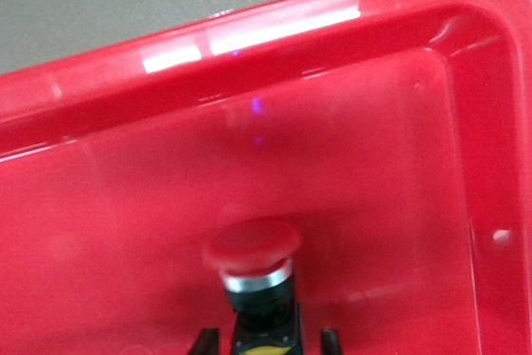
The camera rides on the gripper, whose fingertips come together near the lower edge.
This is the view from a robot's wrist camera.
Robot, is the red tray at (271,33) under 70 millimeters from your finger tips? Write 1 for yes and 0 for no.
0

